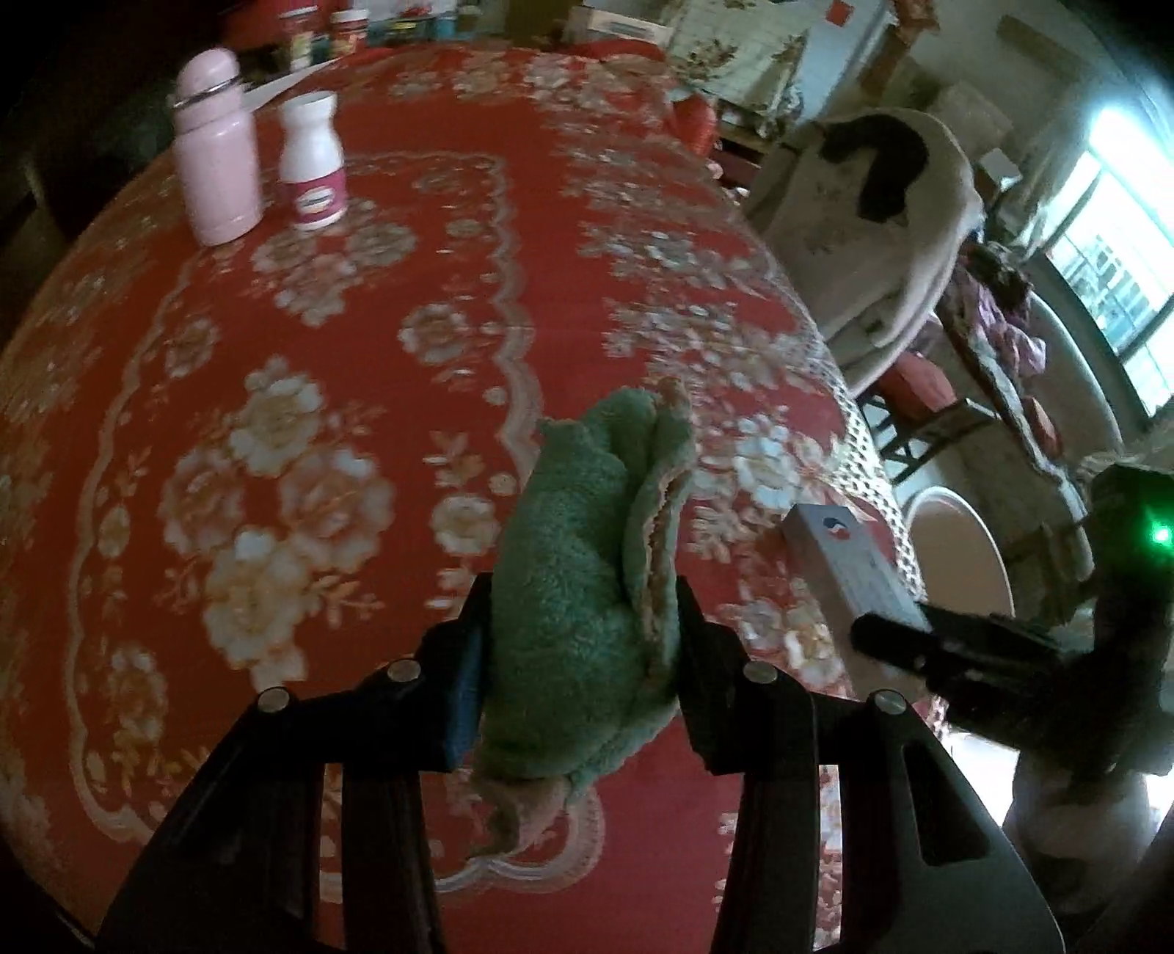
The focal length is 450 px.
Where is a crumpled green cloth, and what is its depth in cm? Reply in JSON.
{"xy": [587, 557], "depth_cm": 10.0}
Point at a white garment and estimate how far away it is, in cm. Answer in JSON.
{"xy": [880, 219], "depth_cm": 53.7}
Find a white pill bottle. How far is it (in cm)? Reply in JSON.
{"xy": [315, 166], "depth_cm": 22.1}
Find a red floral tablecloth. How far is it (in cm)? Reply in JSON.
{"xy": [330, 410], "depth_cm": 20.3}
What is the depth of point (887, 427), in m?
1.435
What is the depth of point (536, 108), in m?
0.483
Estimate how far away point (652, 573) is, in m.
0.098
